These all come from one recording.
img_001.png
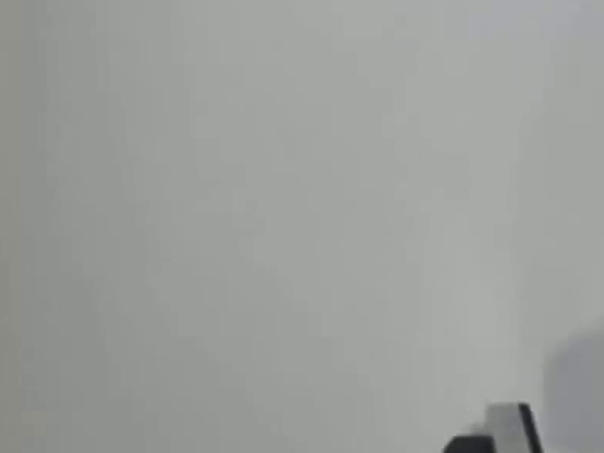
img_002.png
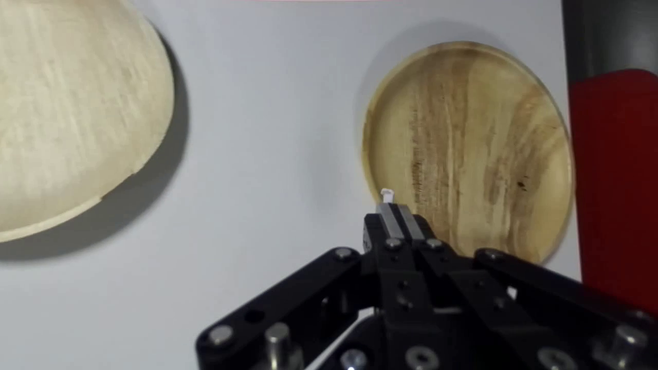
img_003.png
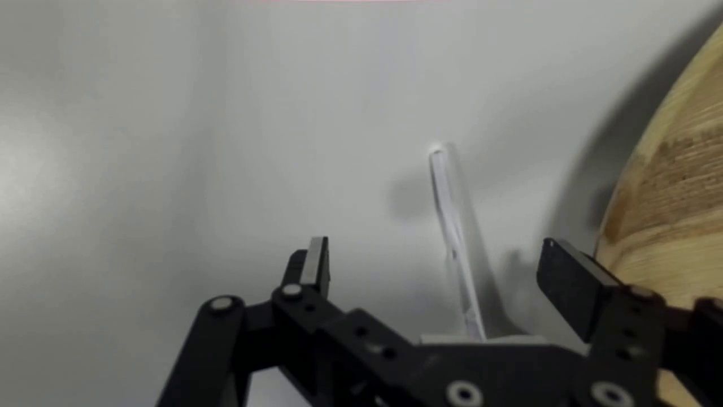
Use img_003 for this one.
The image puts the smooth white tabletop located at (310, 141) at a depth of 16.0 centimetres.
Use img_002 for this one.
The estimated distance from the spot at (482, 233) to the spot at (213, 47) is 33.7 centimetres.
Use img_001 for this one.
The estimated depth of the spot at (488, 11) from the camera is 15.2 centimetres.
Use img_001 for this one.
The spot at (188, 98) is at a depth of 16.0 centimetres.
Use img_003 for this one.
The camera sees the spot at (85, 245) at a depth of 18.7 centimetres.
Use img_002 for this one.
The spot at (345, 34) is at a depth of 38.5 centimetres.
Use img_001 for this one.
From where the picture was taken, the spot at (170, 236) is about 16.7 centimetres away.
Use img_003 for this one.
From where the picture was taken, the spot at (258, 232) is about 18.1 centimetres away.
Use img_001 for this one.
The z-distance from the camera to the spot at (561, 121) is 15.5 centimetres.
